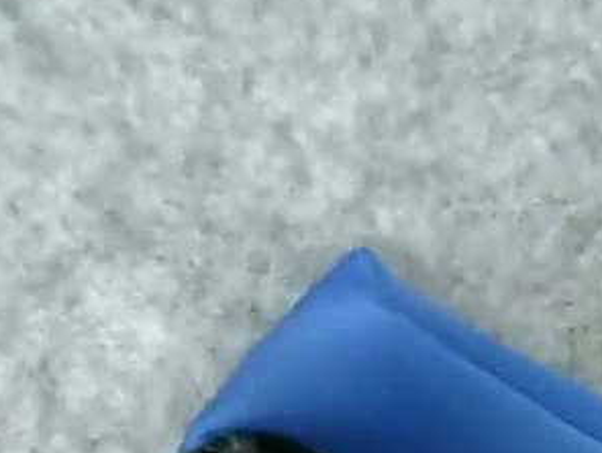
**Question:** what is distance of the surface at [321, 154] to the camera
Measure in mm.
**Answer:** 131

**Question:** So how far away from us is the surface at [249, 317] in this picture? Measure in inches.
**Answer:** 5.3

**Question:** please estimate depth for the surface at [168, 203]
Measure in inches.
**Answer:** 5.1

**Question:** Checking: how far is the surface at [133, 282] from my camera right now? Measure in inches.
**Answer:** 5.2

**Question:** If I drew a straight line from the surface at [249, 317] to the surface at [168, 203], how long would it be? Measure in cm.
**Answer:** 2.1

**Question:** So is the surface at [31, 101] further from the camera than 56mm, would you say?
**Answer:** yes

